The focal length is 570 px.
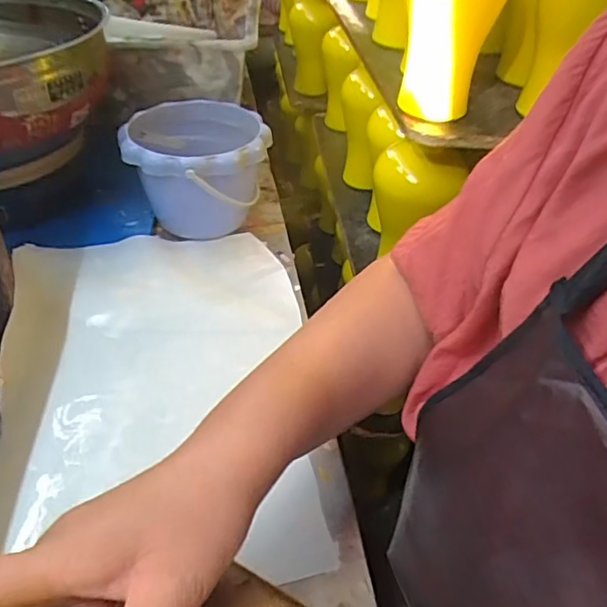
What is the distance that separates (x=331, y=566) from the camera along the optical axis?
37.5cm

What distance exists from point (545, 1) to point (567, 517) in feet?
1.607

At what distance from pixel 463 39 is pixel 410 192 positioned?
173 millimetres

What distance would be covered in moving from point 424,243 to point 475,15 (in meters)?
0.246

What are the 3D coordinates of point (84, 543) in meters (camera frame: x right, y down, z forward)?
(-0.089, 0.098, 0.233)

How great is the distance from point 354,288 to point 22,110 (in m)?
0.355

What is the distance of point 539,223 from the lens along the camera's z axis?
254mm

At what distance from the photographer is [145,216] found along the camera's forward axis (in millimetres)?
682

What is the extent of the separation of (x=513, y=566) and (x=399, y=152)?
1.543 feet

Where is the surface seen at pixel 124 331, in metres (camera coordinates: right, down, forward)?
(-0.166, 0.026, 0.530)

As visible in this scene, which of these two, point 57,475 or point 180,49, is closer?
point 57,475

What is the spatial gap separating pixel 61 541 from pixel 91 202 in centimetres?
54.4

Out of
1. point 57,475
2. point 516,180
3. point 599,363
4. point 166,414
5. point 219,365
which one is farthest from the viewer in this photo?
point 219,365

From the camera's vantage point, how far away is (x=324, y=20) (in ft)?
3.848

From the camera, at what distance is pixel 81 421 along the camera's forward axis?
17.27 inches

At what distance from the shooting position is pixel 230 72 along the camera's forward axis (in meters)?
0.803

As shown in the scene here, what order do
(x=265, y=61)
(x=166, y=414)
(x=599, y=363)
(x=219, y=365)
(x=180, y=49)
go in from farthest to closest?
(x=265, y=61)
(x=180, y=49)
(x=219, y=365)
(x=166, y=414)
(x=599, y=363)

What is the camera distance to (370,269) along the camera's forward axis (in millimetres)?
416

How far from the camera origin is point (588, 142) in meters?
0.228

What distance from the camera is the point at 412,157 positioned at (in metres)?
0.602

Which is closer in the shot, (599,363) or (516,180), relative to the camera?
(599,363)

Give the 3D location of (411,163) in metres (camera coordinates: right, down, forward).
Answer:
(0.114, -0.148, 0.606)

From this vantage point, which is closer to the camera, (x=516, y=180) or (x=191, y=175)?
(x=516, y=180)
